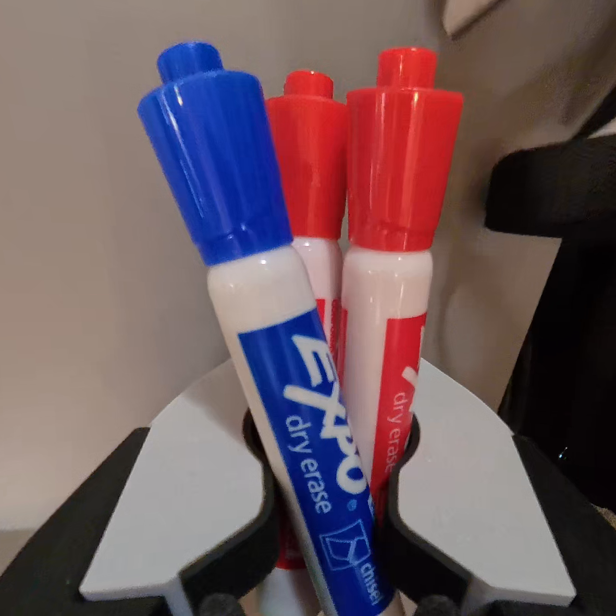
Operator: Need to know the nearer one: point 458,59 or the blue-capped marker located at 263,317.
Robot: the blue-capped marker located at 263,317
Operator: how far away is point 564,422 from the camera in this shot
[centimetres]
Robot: It's roughly 25.6 cm from the lens.
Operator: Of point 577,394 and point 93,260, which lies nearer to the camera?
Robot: Point 93,260 is closest.
